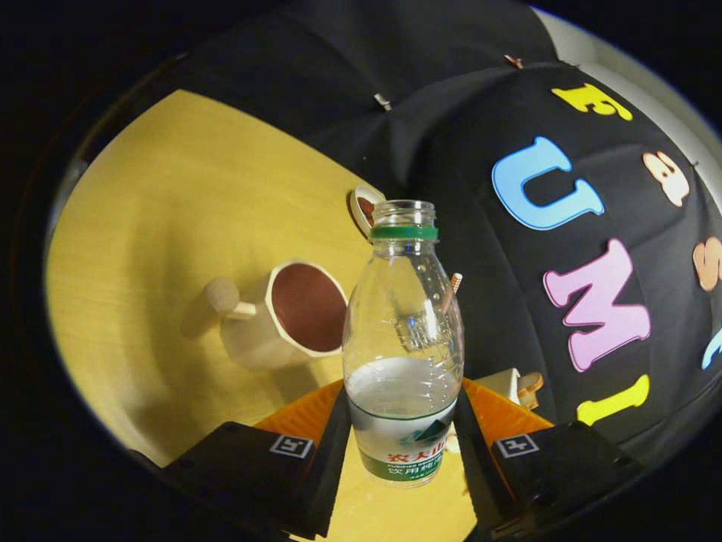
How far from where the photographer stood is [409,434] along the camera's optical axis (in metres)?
0.09

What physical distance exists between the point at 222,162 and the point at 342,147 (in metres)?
0.66

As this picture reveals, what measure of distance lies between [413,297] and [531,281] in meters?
0.60

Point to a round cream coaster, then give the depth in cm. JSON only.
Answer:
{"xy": [365, 207], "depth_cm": 61.2}

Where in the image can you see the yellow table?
[165,225]

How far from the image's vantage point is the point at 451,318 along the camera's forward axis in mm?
100

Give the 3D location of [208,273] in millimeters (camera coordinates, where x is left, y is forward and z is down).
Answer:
(177, 245, 1)

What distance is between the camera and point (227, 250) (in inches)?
11.10

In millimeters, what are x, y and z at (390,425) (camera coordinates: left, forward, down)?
(-10, 93, 82)

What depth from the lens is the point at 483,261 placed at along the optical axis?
0.62 meters

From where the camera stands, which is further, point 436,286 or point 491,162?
point 491,162

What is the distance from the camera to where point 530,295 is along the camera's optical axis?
0.53m

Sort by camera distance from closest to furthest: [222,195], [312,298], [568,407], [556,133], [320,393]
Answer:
[320,393] < [312,298] < [222,195] < [568,407] < [556,133]

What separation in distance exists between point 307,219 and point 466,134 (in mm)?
670

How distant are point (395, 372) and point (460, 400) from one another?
0.148 feet

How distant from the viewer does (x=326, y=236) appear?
449 mm

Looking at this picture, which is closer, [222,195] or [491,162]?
[222,195]

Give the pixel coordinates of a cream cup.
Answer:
(295, 312)

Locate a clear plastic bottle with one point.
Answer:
[403,346]

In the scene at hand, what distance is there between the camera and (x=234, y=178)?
37.4 centimetres

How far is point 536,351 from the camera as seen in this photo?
49.8 cm
